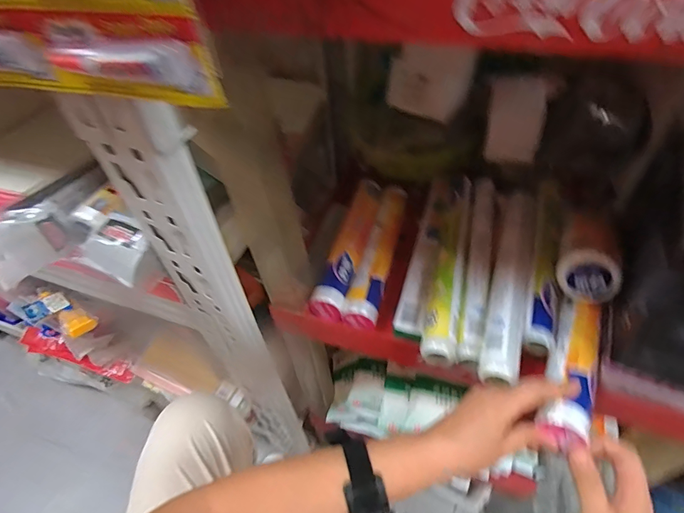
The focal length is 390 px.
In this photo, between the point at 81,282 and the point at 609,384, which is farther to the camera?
the point at 81,282

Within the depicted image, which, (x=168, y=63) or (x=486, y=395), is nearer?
(x=168, y=63)

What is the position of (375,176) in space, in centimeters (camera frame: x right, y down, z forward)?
(5.4, -12.8, 62.8)

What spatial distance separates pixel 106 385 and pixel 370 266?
2.752 feet

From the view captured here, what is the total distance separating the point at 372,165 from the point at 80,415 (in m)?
1.385

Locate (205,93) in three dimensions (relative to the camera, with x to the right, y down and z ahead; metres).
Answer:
(-0.081, -0.098, 0.236)

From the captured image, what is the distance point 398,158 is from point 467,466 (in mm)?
440

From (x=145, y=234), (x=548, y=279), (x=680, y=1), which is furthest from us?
(x=548, y=279)

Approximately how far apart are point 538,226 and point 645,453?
338mm

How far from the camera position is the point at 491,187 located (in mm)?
597

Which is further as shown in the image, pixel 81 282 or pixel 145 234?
pixel 81 282

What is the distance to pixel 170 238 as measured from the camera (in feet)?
1.353

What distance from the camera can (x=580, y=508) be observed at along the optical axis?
0.343 m

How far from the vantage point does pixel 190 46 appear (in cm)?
21.5

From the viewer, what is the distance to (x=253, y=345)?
0.585 meters

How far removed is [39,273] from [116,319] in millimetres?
435

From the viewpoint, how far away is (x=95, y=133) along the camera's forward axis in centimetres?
32.2

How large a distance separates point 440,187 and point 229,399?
0.557 m

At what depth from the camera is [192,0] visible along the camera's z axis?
0.199m

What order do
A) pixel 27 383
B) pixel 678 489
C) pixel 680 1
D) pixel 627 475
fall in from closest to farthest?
1. pixel 680 1
2. pixel 627 475
3. pixel 678 489
4. pixel 27 383

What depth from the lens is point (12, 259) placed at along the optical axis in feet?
1.439

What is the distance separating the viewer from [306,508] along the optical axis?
335 mm

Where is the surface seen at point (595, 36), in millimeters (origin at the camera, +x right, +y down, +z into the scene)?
(126, -110, 193)
